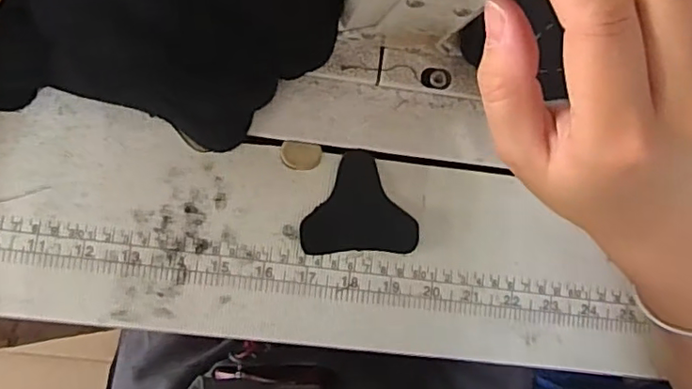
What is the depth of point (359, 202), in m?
0.344
